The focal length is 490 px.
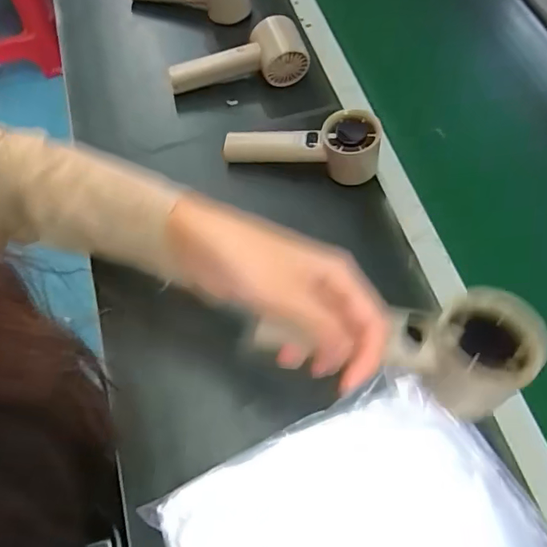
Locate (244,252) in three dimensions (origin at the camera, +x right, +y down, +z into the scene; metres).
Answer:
(-0.017, -0.013, 0.279)

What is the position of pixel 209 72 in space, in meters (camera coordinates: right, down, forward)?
(-0.073, -0.230, 0.544)

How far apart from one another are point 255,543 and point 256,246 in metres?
0.241

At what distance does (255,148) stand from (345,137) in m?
0.091

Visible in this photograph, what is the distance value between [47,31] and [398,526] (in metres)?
1.517

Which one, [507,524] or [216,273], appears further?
[507,524]

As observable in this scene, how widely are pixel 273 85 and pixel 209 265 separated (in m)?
0.355

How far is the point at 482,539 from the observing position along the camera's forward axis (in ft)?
1.239

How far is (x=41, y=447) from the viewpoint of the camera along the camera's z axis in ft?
0.960

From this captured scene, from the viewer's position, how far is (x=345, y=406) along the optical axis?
393mm

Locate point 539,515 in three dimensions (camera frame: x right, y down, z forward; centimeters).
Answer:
(19.7, 17.8, 37.9)

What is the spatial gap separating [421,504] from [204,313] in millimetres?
248

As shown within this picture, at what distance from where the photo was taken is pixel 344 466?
40.3 cm

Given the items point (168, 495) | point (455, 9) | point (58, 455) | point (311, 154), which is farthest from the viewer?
point (455, 9)

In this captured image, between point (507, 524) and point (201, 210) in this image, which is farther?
point (507, 524)

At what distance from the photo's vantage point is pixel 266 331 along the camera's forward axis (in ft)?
0.950

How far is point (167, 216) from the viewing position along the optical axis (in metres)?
0.302

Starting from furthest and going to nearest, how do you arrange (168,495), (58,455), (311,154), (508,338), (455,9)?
(455,9), (311,154), (168,495), (58,455), (508,338)

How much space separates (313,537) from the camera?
0.389 meters

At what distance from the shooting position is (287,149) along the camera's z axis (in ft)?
1.612

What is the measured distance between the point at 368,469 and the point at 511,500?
10.6 cm

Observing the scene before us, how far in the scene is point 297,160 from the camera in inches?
19.66

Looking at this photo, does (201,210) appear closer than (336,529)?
Yes
